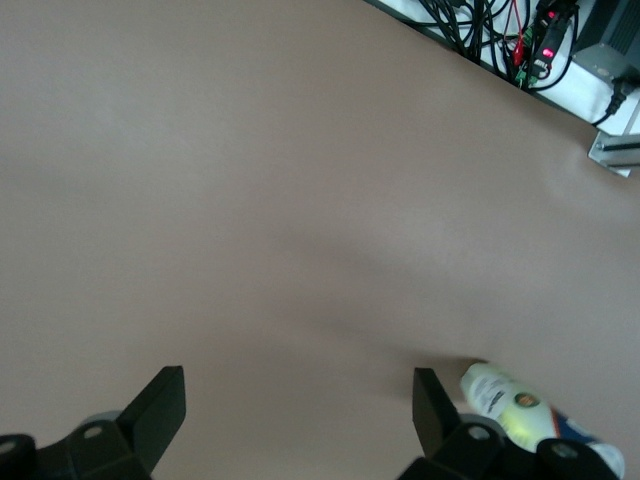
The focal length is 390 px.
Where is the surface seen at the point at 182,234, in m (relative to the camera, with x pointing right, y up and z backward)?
(-0.181, 0.013, -0.498)

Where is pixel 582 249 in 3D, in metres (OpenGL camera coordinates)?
(0.411, -0.008, -0.608)

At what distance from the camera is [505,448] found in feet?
0.333

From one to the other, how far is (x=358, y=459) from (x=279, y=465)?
12.1 centimetres

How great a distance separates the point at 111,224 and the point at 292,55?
0.312 meters

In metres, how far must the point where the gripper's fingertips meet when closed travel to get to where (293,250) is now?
0.368

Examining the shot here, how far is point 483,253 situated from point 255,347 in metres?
0.360

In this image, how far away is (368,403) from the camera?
58.1 centimetres

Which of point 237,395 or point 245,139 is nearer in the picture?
point 245,139

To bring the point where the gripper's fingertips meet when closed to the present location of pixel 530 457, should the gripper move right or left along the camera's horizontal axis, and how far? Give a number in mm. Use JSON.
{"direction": "right", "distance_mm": 65}

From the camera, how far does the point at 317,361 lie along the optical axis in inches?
21.91

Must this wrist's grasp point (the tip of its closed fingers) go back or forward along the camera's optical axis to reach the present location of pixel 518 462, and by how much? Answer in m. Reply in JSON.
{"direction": "back", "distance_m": 0.064}

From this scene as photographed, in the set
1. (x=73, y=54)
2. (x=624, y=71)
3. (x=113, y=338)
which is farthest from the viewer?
(x=624, y=71)

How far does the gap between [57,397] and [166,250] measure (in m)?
0.239

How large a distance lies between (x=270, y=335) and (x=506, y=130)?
1.464 ft

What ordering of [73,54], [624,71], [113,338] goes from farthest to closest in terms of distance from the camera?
[624,71] → [113,338] → [73,54]

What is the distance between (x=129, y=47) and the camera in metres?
0.456

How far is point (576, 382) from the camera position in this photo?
0.644 meters

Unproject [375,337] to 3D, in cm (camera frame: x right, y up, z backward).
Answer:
(7.7, -13.6, -56.8)

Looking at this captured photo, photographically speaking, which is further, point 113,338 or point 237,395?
point 237,395

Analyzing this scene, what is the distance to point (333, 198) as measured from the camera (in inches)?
20.72

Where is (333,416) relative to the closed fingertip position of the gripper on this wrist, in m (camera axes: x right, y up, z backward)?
(0.026, -0.193, -0.409)

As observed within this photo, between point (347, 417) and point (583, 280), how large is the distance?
0.433 m

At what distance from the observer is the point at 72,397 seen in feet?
1.650

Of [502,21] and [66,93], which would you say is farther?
[502,21]

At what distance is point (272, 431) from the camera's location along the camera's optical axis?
56.0 cm

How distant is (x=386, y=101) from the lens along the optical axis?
20.46 inches
